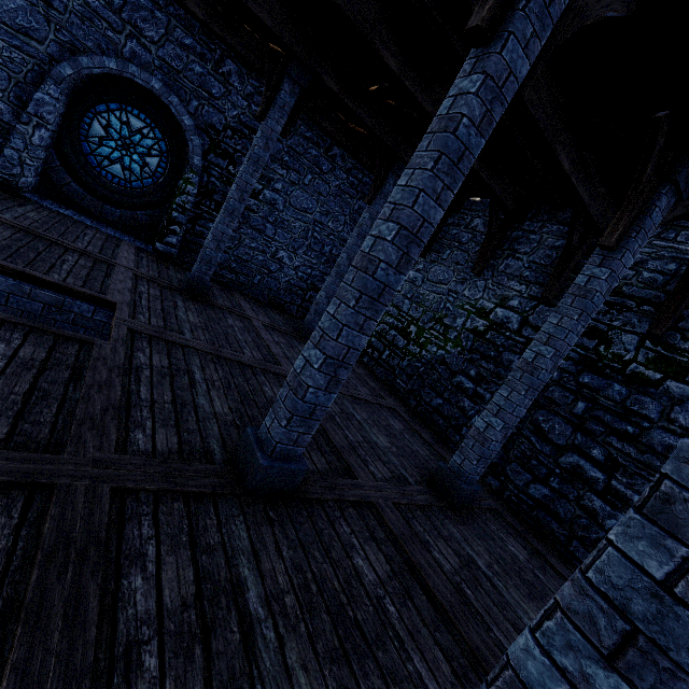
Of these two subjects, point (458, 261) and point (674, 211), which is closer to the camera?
point (674, 211)

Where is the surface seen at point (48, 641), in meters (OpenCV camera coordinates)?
(-1.35, 1.35, 1.57)

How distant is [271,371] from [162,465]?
3.37 m

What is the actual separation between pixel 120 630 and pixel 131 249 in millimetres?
9124

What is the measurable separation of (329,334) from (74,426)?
2171 millimetres

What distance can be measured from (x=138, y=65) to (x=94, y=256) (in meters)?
4.96

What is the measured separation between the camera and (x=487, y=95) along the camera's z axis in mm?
2590

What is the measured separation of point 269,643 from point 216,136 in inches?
425

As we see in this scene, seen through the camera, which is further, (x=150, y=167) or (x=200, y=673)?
(x=150, y=167)

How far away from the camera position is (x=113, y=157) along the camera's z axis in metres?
9.40

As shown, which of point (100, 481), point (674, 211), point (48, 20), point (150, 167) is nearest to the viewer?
point (100, 481)

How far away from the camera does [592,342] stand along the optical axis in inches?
263

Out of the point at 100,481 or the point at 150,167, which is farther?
the point at 150,167

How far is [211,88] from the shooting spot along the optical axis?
8.84 m

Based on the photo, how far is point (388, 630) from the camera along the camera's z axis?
2.61 metres

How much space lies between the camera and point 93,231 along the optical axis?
334 inches

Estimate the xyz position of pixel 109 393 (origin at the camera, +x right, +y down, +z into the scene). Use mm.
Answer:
(-2276, 474, 3334)

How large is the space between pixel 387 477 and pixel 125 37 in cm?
1080

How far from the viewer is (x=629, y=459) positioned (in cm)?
542

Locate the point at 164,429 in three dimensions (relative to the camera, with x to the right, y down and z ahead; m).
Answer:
(-1.75, 0.82, 3.33)

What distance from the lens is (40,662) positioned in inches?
58.9

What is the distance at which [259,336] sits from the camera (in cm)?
790

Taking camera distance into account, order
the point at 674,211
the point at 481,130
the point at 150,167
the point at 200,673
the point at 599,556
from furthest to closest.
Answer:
the point at 150,167
the point at 674,211
the point at 481,130
the point at 200,673
the point at 599,556
